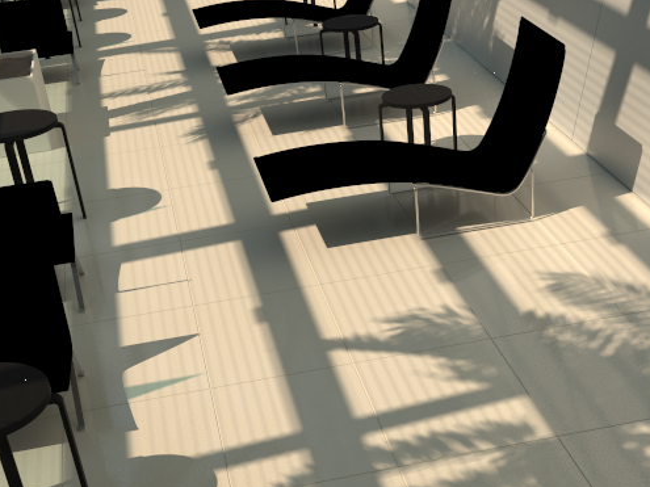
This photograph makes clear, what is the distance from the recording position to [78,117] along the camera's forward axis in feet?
38.5

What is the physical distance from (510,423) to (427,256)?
7.30 ft

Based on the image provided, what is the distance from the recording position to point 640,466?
5.31 meters

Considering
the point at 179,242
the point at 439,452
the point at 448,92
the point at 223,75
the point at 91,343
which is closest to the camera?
the point at 439,452

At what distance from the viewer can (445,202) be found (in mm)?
8716

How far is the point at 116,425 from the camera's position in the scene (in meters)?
6.19

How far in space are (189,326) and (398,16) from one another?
7895 millimetres

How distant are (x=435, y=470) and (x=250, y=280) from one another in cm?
267

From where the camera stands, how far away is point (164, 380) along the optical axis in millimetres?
6619

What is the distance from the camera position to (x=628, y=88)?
28.7 feet

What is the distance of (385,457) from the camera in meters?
5.62

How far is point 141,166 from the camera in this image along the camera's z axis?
1020 centimetres

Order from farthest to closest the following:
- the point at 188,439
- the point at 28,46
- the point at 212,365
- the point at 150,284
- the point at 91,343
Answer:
1. the point at 28,46
2. the point at 150,284
3. the point at 91,343
4. the point at 212,365
5. the point at 188,439

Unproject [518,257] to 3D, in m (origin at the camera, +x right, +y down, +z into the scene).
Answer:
(1.27, 0.09, 7.68)

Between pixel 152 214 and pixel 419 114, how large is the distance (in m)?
2.80

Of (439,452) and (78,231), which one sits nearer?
(439,452)

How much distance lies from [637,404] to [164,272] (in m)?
3.56

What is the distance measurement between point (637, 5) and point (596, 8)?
71 cm

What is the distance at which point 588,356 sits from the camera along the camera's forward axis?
6.35 meters

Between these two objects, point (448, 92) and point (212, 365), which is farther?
point (448, 92)

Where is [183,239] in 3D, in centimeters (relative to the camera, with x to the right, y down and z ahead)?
(-102, -1, 857)

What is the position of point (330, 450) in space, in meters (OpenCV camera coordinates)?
(0.02, 1.03, 5.73)

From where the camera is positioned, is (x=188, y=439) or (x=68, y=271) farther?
(x=68, y=271)
